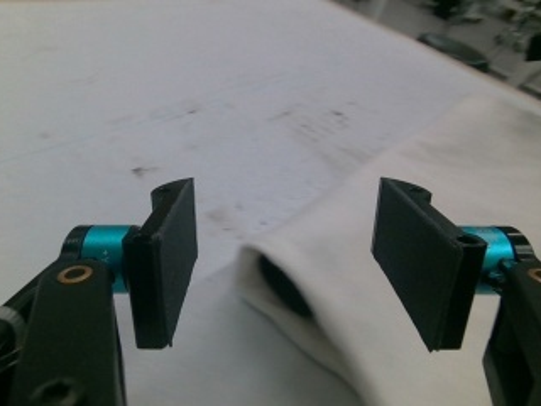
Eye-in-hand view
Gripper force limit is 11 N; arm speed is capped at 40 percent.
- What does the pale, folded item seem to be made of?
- Soft fabric
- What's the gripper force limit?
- The gripper force limit is 11 N.
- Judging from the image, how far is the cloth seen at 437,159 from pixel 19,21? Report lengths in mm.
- 356 millimeters.
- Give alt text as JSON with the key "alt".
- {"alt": "Two black gripper fingers with teal parts above a pale cloth on a marked white surface"}
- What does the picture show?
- A gripper's two open black fingers are over a white, smudged surface with a pale cloth that has a raised fold between them.
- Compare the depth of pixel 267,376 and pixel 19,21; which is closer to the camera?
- Pixel 267,376.
